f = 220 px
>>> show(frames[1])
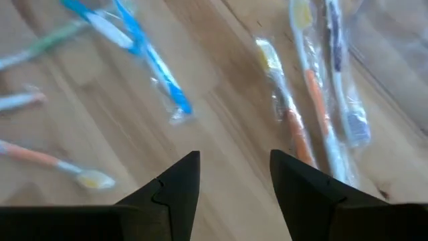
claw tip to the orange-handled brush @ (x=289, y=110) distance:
10.7 cm
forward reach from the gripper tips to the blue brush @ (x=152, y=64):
12.4 cm
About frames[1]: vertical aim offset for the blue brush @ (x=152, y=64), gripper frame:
3.3 cm up
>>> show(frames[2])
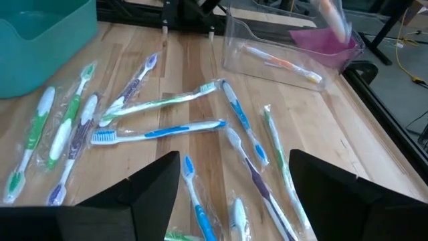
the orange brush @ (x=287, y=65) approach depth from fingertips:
33.1 cm
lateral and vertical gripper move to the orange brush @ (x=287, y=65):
12.2 cm to the right and 0.8 cm up
